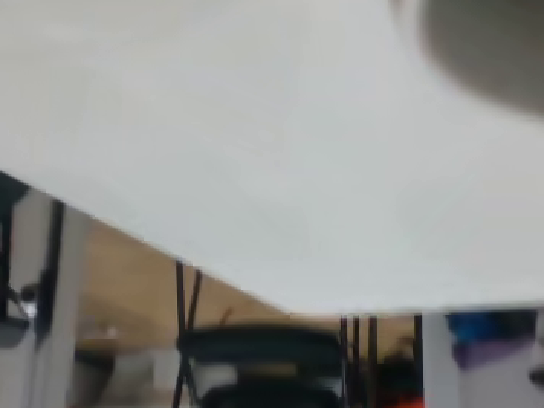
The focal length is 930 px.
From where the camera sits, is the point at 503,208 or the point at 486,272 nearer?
the point at 503,208

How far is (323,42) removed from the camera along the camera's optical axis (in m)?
0.303

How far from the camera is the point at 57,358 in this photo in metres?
1.806

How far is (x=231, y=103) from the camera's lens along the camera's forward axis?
1.140 ft

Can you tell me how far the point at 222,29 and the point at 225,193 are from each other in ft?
0.486

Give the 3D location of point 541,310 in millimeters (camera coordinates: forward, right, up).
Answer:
(1414, 412, -164)

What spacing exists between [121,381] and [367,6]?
438.4cm

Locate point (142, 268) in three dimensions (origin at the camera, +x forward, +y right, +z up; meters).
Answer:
(3.334, -0.459, -0.229)

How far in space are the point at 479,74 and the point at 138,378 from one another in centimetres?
445.6

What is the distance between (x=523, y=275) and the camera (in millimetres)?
555

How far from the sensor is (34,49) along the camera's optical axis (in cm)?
31.8

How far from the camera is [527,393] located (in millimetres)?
1448

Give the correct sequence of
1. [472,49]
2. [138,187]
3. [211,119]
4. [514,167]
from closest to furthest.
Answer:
[472,49], [211,119], [514,167], [138,187]

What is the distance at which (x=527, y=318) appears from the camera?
143.1 centimetres

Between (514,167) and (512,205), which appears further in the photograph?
(512,205)

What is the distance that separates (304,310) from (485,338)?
33.82 inches

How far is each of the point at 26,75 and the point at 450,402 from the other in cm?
130.1

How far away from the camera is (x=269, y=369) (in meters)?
2.845

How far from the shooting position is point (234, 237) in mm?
502

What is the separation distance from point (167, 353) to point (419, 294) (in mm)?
3905

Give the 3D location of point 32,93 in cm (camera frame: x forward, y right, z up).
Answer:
(34.9, -8.7, 4.0)

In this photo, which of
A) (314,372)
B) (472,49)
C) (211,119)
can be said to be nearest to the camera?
(472,49)

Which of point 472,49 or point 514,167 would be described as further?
point 514,167
